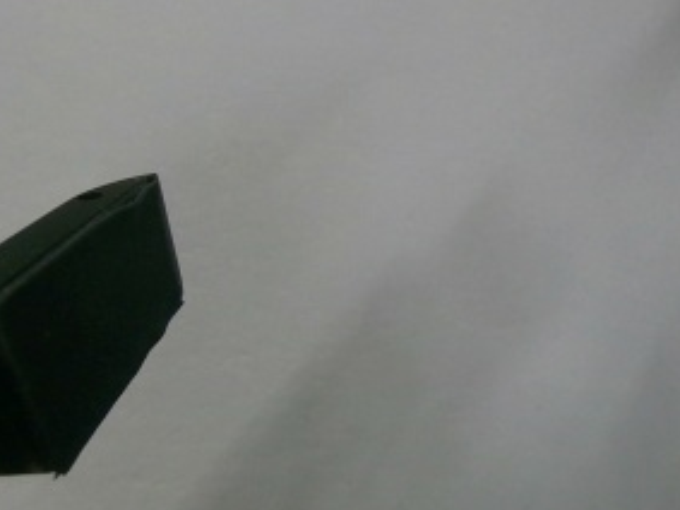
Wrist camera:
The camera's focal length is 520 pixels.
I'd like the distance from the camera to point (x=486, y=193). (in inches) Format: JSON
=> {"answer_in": 6.7}
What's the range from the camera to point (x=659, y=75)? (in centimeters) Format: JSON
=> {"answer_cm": 18.1}
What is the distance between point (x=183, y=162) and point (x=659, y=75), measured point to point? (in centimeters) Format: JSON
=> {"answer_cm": 17.6}
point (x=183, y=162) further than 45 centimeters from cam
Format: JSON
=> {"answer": false}
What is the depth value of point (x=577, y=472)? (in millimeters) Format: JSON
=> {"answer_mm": 135}
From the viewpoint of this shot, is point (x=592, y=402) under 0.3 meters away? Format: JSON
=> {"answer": true}
